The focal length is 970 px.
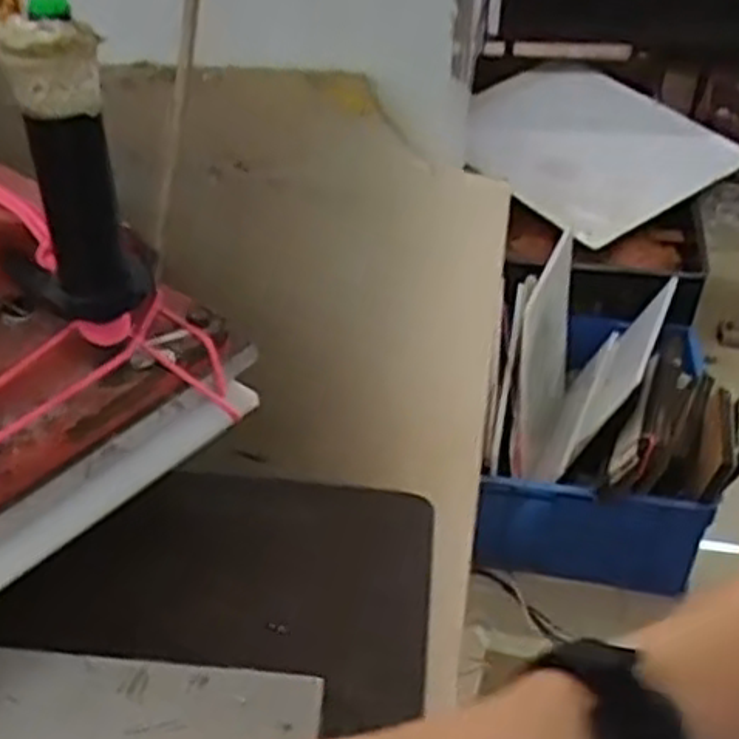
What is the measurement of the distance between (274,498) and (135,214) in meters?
0.268

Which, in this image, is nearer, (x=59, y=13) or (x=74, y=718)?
(x=59, y=13)

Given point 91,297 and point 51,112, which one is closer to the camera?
point 51,112

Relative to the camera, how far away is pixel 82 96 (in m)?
0.377

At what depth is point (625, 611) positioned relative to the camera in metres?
1.904

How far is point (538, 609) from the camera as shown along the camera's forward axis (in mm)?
1866

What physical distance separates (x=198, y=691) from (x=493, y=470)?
134.7cm

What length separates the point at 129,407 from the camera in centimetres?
47.8

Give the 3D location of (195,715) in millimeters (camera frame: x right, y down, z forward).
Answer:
(-79, 157, 435)

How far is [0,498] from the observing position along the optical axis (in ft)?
1.386

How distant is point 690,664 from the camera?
0.366m

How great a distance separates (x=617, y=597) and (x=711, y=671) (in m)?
1.608

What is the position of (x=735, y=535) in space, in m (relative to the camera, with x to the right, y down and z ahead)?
(0.827, 0.379, 2.306)

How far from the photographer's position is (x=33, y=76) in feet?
1.183

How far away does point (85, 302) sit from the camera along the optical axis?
43.1 centimetres

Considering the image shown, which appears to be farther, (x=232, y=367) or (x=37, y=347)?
(x=232, y=367)

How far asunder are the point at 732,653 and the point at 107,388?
291 mm

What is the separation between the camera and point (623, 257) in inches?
88.55

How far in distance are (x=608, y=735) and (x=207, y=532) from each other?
29.4 cm

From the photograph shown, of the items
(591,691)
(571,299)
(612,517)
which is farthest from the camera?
(571,299)

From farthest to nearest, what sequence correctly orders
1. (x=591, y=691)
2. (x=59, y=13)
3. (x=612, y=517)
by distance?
(x=612, y=517), (x=59, y=13), (x=591, y=691)

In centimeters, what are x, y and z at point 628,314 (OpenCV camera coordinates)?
(58.5, -12.6, 227.7)

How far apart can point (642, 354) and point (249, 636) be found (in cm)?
203.5
